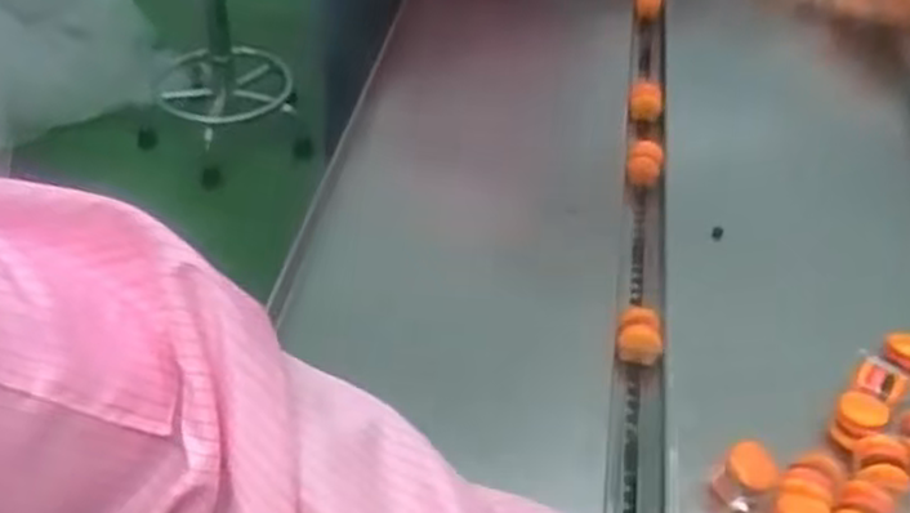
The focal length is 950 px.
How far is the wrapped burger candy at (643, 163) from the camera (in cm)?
77.6
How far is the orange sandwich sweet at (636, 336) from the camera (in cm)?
64.1
